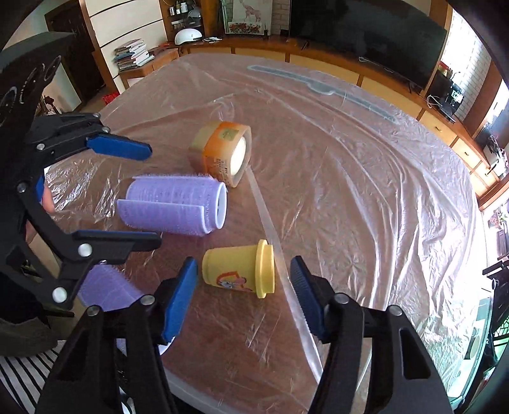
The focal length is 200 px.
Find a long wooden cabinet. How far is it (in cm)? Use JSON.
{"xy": [350, 70], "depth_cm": 98.3}
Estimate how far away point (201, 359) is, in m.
0.10
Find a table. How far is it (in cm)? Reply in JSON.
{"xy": [366, 165], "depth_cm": 17.1}
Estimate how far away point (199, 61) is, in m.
0.30
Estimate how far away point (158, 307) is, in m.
0.07
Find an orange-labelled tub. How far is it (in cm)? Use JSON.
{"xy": [222, 153], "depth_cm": 12.8}
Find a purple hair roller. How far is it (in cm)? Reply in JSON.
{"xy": [175, 205], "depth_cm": 11.5}
